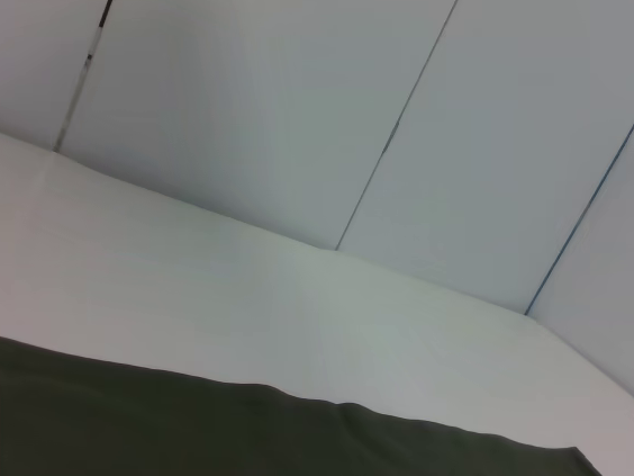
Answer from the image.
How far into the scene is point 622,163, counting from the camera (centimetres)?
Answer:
108.1 centimetres
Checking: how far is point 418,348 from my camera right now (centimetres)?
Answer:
73.5 centimetres
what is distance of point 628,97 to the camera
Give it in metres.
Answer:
1.054 metres
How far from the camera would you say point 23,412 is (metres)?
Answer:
0.350 metres
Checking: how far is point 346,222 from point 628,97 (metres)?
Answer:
0.476 metres
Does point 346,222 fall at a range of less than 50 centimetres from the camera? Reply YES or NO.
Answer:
NO
